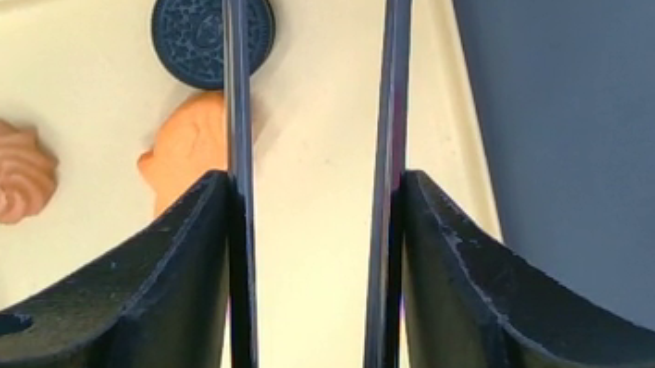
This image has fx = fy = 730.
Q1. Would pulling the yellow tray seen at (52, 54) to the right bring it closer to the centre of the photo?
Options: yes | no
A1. yes

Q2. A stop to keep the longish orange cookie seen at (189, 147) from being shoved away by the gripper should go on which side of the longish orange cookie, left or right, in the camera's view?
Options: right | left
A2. left

